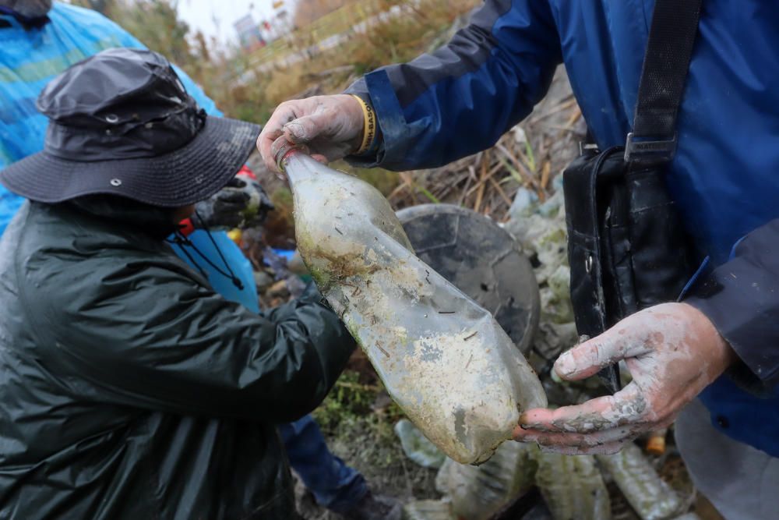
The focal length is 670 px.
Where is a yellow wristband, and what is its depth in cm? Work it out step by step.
Position in the image: (367, 125)
Opposite edges: (363, 99), (367, 149)
Size in the image = √((367 − 363)² + (149 − 99)²) = 50 px
Physical size ≈ 5.0 cm
Distance = focal length × physical size ÷ size in the image = 670 × 5.0 ÷ 50 = 67.0 cm
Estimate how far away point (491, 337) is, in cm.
51.5
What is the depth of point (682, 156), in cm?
53.1
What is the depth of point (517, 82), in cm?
70.4
